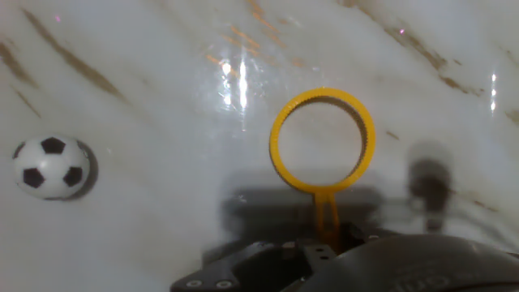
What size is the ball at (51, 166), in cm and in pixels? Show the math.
Physical size ≈ 4.0 cm
Endpoints: (51, 135), (51, 199)
Size in pixels = 199 − 135 = 64 px
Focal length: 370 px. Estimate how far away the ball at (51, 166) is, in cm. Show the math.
Depth = focal length × physical size ÷ size in pixels = 370 × 4.0 ÷ 64 = 23.1 cm
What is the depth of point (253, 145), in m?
0.26
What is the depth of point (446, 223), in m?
0.27
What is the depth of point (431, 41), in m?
0.26
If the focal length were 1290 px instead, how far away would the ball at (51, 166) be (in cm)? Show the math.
Depth = focal length × physical size ÷ size in pixels = 1290 × 4.0 ÷ 64 = 80.6 cm
